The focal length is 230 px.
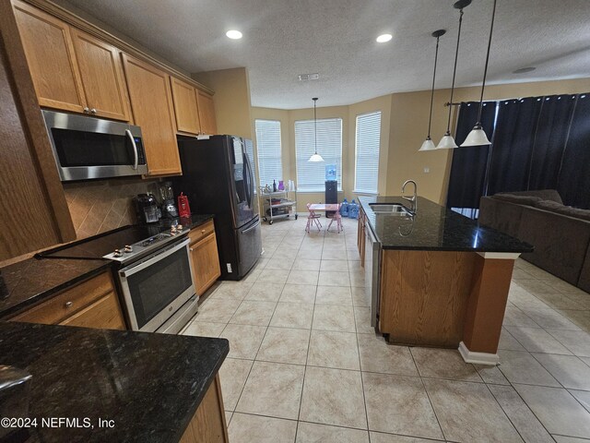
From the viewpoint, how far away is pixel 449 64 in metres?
3.17

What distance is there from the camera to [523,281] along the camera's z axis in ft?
8.82

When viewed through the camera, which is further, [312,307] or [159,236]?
[312,307]

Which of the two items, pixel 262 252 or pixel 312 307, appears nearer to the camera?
pixel 312 307

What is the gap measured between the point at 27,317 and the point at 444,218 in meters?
2.95

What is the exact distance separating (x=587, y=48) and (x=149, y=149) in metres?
5.15

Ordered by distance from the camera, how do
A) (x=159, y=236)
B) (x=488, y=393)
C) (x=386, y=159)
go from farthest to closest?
(x=386, y=159)
(x=159, y=236)
(x=488, y=393)

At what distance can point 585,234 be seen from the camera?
2.32 metres

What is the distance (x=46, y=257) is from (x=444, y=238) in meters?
2.75

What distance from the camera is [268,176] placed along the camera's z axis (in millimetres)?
5879

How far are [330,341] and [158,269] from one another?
1489 mm

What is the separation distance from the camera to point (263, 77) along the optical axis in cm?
345

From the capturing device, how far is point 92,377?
24.0 inches

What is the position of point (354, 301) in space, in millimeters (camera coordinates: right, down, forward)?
(627, 841, 2441)

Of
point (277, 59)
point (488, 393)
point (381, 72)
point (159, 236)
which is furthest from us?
point (381, 72)

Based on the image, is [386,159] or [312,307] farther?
[386,159]

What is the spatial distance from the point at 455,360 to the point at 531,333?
824 mm

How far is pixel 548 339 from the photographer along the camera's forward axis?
184cm

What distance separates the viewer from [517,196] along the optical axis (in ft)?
11.0

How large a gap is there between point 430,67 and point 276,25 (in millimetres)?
2397

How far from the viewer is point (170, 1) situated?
1755mm

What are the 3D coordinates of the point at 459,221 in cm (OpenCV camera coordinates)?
(148, 0, 208)

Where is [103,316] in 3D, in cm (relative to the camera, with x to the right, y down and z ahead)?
(-117, 58, 142)
